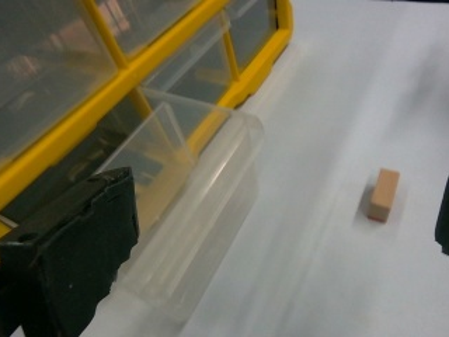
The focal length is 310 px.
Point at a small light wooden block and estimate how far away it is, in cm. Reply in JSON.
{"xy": [385, 190], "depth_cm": 23.1}
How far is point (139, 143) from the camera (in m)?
0.20
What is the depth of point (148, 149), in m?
0.21
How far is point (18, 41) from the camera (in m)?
0.15
